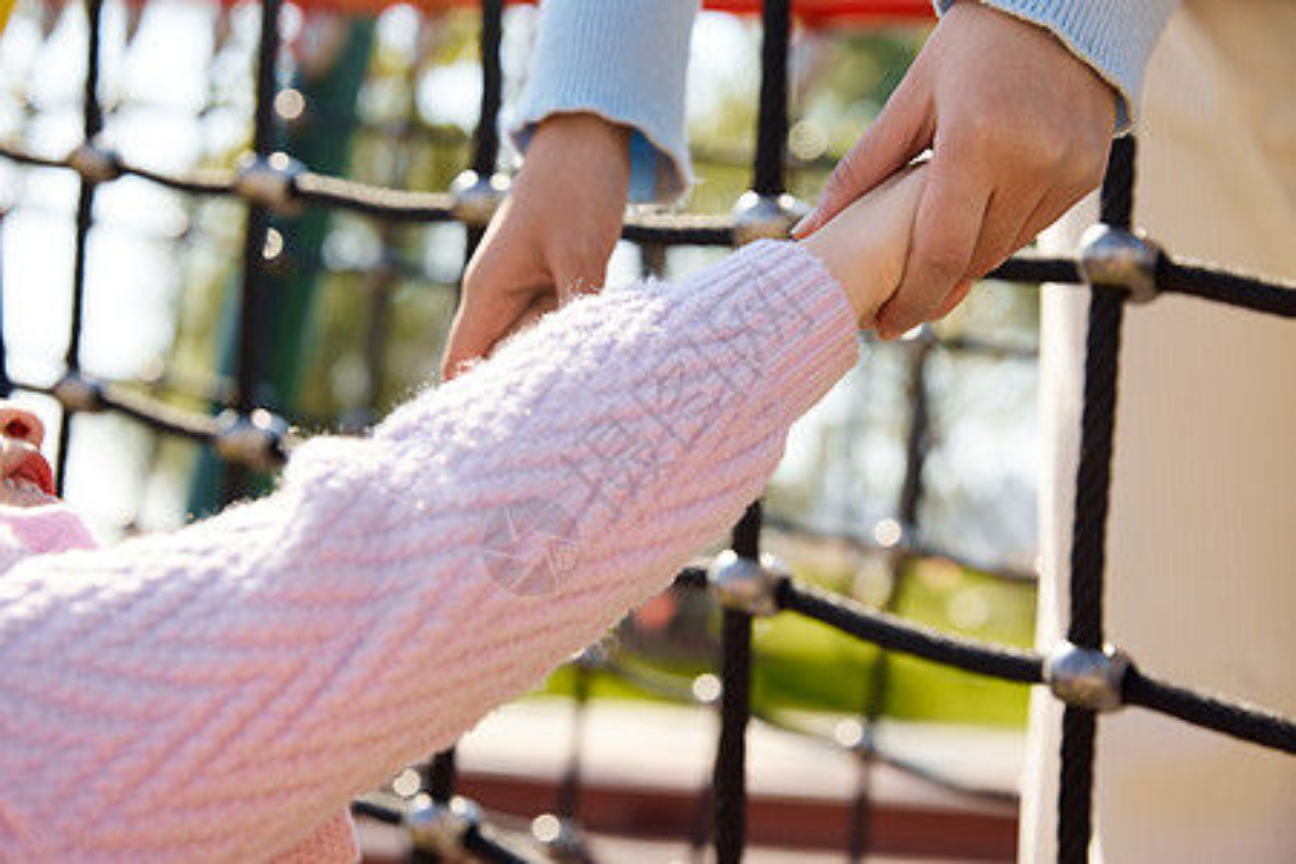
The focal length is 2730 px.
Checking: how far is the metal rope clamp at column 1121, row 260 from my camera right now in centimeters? 124.1cm
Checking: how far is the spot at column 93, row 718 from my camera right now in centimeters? 86.3cm
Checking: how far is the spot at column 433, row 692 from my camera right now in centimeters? 88.1cm
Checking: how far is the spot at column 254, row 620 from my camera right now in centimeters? 86.7cm
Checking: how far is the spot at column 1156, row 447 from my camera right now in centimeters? 124.3cm
